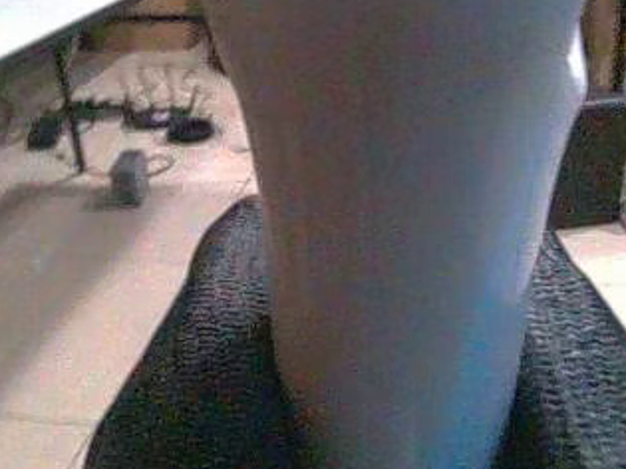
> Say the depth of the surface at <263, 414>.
0.064m
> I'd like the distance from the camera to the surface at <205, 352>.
0.065m
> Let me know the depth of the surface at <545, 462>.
0.066m
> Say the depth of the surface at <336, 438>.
0.063m
